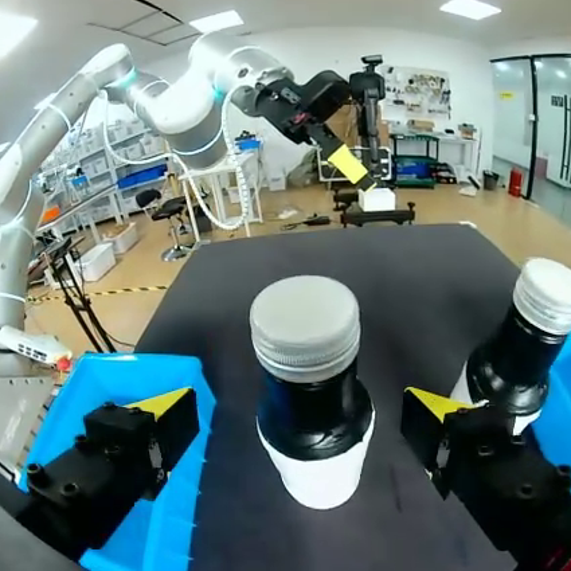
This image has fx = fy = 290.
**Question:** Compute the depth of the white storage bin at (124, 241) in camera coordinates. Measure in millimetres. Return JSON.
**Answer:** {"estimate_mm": 2563}

